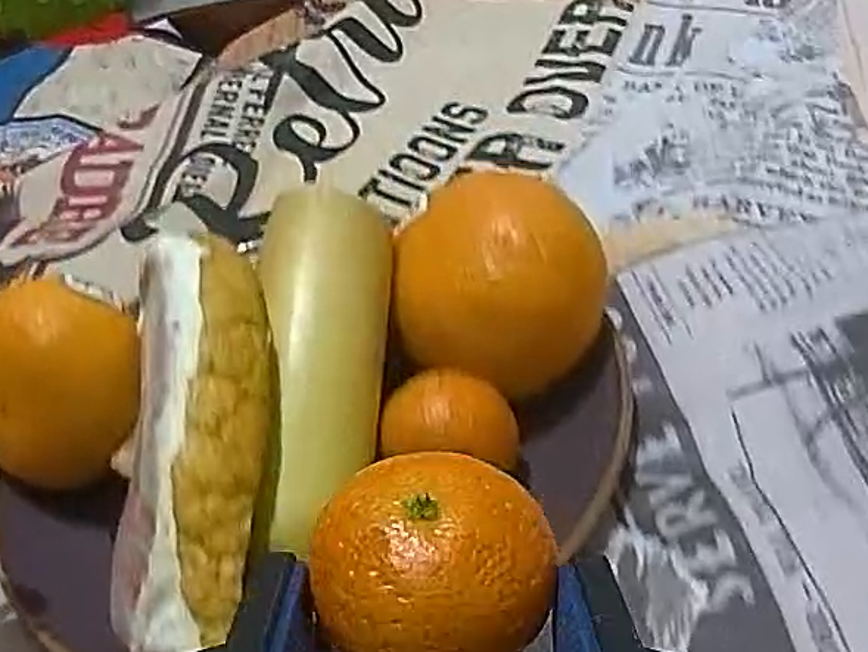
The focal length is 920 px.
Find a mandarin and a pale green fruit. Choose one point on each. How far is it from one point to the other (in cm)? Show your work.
Mandarin: at (434, 570), depth ≈ 10.9 cm
Pale green fruit: at (326, 329), depth ≈ 22.6 cm
Offset across the image ≈ 4.2 cm
Depth offset = 22.6 - 10.9 = 11.7 cm
Distance = √(offset across the image² + depth offset²) = √(4.2² + 11.7²) = 12.4 cm
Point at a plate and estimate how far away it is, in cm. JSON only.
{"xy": [597, 441], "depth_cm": 23.6}
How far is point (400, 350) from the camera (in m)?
0.251
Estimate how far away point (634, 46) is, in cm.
46.7
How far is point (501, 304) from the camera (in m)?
0.237
